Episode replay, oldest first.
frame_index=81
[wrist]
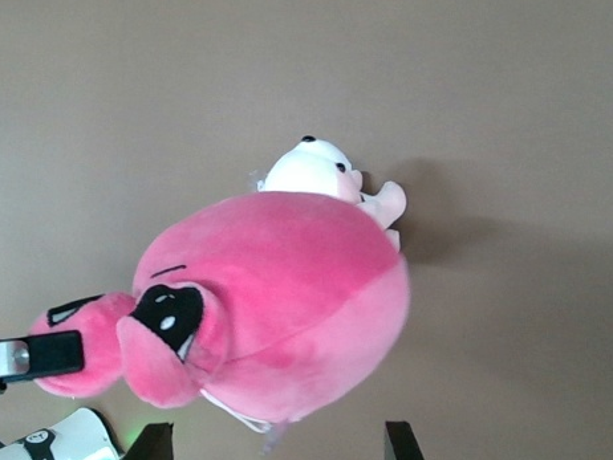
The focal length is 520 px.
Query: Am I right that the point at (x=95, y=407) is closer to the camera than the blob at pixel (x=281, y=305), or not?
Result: no
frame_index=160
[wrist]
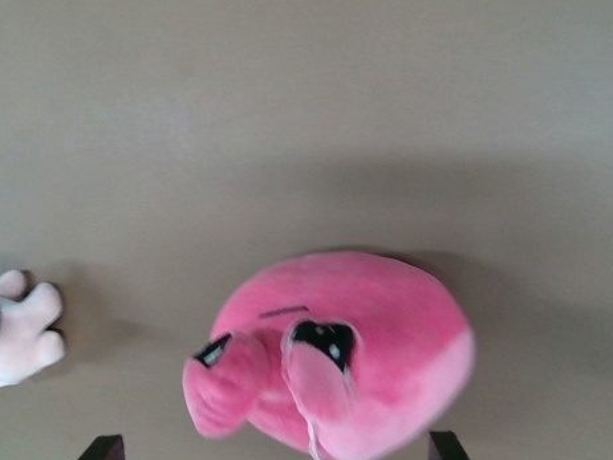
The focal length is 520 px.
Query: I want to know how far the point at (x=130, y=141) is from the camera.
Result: 50.9 cm
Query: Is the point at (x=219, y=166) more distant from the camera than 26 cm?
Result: yes
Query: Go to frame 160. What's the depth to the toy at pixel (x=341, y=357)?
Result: 24.9 cm
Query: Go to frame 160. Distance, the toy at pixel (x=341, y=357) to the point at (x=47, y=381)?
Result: 51.6 cm
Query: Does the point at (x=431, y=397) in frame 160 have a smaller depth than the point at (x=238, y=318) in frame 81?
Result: no
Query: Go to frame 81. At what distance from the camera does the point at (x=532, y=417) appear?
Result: 53.7 cm
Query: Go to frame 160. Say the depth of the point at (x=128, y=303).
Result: 54.2 cm
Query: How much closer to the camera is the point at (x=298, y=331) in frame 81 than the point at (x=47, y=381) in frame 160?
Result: 43.5 cm
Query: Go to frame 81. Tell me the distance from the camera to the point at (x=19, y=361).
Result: 17.2 cm
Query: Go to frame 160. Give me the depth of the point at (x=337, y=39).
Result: 40.6 cm
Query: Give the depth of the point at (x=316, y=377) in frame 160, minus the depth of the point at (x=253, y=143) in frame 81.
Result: -49.0 cm
